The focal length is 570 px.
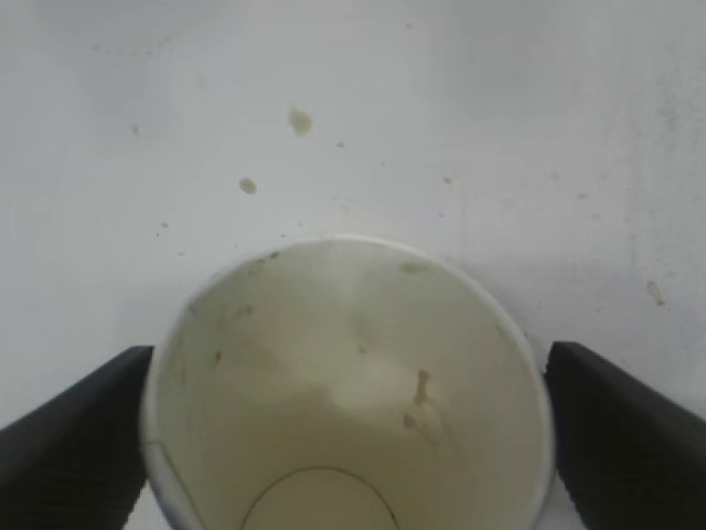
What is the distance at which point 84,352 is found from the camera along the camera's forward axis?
0.221m

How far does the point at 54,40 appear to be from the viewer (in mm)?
157

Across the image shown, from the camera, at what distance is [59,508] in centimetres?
8.3

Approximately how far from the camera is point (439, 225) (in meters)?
0.147

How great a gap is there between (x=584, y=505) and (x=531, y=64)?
90mm

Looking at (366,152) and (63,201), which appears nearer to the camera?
(366,152)

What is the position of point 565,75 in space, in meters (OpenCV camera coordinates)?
(0.044, -0.037, 0.123)

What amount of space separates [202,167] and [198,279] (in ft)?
0.132

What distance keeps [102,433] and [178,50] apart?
0.097 meters

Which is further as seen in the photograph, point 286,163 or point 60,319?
point 60,319

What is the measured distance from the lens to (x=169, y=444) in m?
0.105

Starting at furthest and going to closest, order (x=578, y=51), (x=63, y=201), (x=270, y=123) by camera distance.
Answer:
1. (x=63, y=201)
2. (x=270, y=123)
3. (x=578, y=51)

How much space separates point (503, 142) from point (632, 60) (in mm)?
31

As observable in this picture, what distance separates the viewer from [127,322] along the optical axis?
0.674 ft

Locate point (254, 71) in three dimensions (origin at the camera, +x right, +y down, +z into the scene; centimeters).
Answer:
(-2.7, -4.5, 14.4)

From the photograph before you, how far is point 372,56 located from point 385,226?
43mm

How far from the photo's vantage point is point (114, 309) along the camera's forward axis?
204 millimetres

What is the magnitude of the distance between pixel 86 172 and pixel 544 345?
5.69 inches

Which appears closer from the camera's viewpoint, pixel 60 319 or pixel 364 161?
pixel 364 161

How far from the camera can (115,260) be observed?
0.629 feet

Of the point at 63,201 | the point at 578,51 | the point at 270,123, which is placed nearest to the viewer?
the point at 578,51

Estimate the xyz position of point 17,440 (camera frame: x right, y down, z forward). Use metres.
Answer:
(-0.049, 0.027, 0.082)

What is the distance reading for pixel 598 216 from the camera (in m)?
0.134
